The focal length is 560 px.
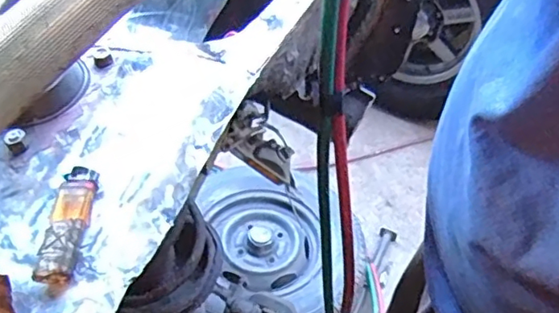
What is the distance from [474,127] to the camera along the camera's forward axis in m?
0.33

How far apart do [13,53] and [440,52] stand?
1915mm

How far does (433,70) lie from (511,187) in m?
1.74

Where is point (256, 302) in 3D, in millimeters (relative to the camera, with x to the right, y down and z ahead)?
(-35, 223, 856)

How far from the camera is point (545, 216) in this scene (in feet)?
1.02

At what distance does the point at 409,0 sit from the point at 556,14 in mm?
520

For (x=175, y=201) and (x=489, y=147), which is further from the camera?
(x=175, y=201)

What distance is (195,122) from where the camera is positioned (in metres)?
0.41

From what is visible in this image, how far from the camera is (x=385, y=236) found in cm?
164.0

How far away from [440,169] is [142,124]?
221mm

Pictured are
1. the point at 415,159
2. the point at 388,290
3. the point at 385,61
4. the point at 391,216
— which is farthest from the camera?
the point at 415,159

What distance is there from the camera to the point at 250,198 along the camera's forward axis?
1542 millimetres

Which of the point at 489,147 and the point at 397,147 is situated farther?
the point at 397,147

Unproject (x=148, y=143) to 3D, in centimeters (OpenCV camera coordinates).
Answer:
(-9.4, -0.9, 40.2)

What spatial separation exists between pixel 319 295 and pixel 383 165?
2.325ft

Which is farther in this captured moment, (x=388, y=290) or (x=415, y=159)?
(x=415, y=159)

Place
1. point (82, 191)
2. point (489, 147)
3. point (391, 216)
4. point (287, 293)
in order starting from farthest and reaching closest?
point (391, 216) → point (287, 293) → point (82, 191) → point (489, 147)

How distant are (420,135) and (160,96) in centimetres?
167.8

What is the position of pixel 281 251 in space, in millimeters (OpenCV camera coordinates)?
(5, 243, 1436)

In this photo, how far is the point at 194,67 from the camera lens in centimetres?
44.8

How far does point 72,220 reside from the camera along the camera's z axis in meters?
0.36

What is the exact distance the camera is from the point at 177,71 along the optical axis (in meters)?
0.45

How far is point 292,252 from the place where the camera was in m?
1.43
